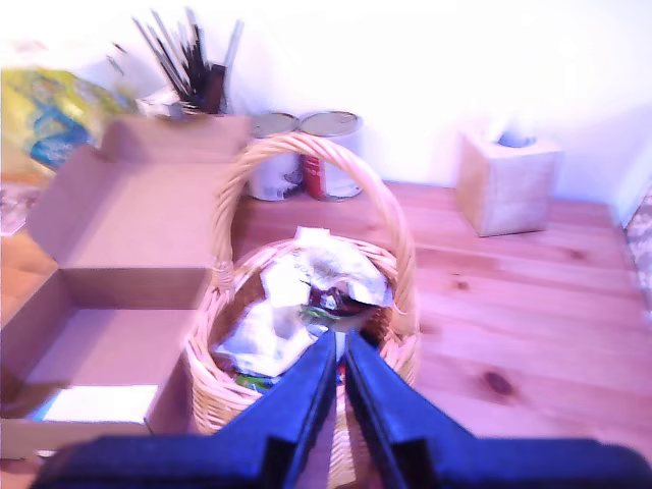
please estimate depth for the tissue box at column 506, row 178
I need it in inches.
24.2 inches.
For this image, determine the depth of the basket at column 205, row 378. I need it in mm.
329 millimetres.
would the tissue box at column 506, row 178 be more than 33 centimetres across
No.
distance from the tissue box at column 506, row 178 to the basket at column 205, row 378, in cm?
46.9 centimetres.
